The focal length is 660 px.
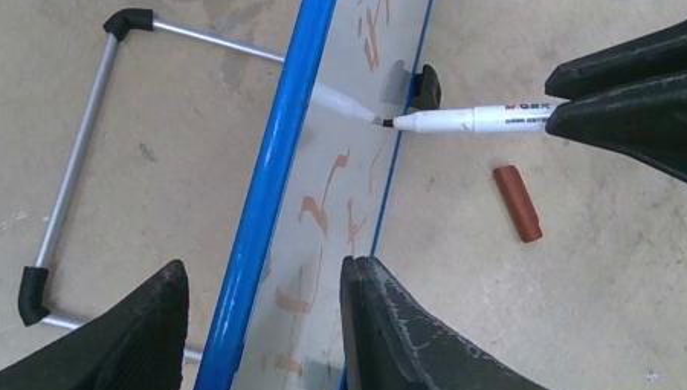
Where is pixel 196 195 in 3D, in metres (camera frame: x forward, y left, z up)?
(0.318, 0.072, 0.000)

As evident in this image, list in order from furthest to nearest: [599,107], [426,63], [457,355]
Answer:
[426,63]
[599,107]
[457,355]

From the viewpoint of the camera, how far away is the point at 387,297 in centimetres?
11.8

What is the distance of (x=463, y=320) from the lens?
0.341 meters

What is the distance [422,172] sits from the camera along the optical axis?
0.347m

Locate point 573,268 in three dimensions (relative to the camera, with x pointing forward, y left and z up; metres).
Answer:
(0.360, -0.123, -0.039)

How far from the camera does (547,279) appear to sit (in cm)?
35.5

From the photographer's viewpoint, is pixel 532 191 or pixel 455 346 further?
pixel 532 191

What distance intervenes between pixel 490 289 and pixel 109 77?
222 millimetres

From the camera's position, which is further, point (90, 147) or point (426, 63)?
point (426, 63)

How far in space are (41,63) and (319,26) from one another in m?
0.246

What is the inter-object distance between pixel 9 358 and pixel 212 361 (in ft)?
0.746

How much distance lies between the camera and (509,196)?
351 millimetres

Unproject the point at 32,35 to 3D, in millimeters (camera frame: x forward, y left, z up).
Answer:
(309, 152, 78)

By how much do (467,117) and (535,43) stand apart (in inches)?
6.70

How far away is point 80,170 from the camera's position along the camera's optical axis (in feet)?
1.006

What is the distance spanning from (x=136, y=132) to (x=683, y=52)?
0.769ft

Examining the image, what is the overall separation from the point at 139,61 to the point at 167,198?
0.070 metres

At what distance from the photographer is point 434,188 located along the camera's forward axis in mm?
347

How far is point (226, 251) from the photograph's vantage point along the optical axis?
31.8 cm

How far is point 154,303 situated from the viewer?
111mm

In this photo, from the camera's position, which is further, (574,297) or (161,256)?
(574,297)

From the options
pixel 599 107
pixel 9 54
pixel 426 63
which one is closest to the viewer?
pixel 599 107
